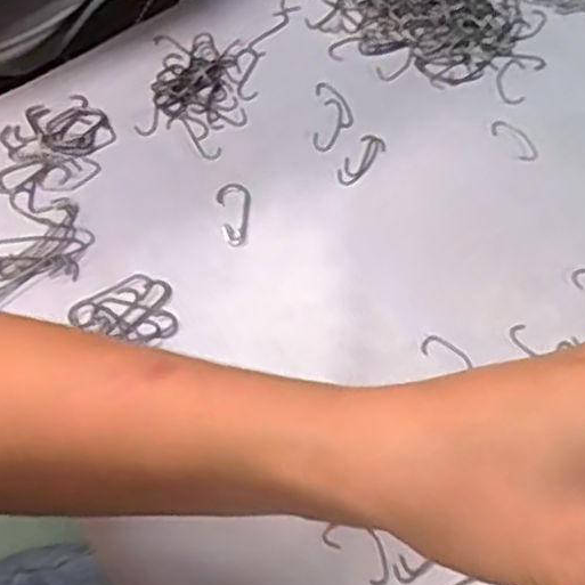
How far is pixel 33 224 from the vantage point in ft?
1.423

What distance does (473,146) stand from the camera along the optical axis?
46.1cm

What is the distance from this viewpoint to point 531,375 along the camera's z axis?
0.649 feet

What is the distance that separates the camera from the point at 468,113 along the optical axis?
0.471 meters

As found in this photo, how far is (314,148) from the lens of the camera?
459 mm

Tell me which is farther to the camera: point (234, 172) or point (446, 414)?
point (234, 172)

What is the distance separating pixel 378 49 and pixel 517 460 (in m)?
0.356

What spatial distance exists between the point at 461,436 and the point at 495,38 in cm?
36.6

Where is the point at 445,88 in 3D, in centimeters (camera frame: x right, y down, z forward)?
(9.3, -12.4, 47.9)

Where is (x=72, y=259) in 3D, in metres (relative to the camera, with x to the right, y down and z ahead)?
(-0.117, -0.018, 0.427)

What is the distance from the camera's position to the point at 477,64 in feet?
1.588

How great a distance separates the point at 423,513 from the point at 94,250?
0.948ft

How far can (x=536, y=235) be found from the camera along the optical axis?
440 millimetres

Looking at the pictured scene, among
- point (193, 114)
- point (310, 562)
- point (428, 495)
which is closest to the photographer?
point (428, 495)

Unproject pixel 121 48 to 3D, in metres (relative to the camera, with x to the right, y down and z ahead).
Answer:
(-0.104, -0.149, 0.488)

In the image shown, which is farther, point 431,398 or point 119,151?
point 119,151

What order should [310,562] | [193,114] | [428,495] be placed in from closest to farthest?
[428,495] → [310,562] → [193,114]

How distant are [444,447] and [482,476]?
0.037 ft

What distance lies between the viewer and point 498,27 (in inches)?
19.49

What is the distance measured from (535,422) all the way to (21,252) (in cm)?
31.4

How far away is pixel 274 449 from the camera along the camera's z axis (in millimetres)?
206

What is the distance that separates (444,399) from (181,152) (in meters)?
0.295
